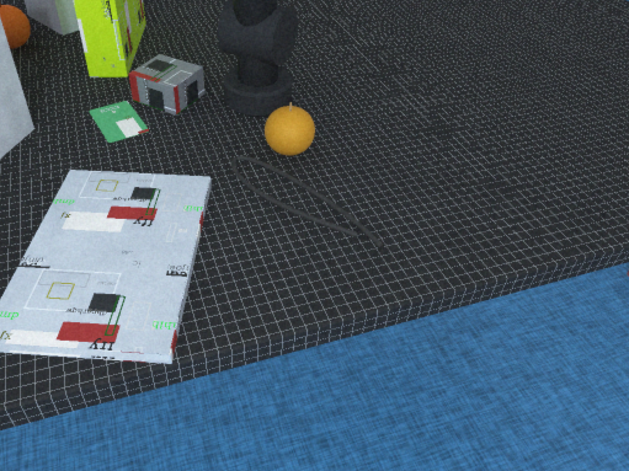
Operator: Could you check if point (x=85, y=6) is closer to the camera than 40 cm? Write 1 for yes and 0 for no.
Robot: 0
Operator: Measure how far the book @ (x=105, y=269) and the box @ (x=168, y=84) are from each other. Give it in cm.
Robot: 29.8
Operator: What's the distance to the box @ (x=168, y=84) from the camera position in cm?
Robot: 70.5
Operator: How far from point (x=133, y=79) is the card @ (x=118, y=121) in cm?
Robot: 6.1
